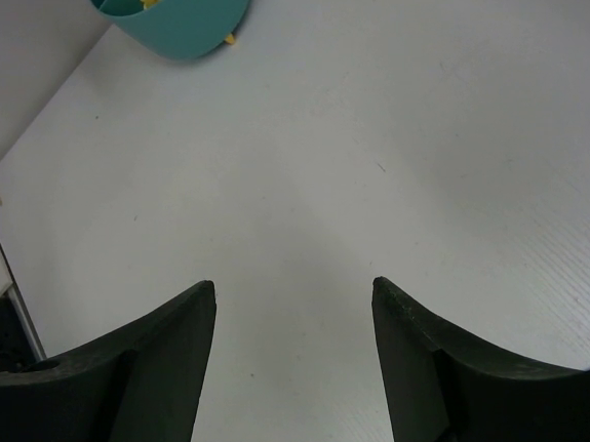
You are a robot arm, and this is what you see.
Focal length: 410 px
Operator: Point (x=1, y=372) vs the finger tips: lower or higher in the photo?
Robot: Point (x=1, y=372) is lower in the photo.
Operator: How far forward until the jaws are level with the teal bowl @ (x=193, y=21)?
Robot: I'd say 32.6 centimeters.
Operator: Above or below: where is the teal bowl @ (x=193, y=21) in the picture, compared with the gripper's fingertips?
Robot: In the picture, the teal bowl @ (x=193, y=21) is above the gripper's fingertips.
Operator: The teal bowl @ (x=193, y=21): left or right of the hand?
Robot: Left.
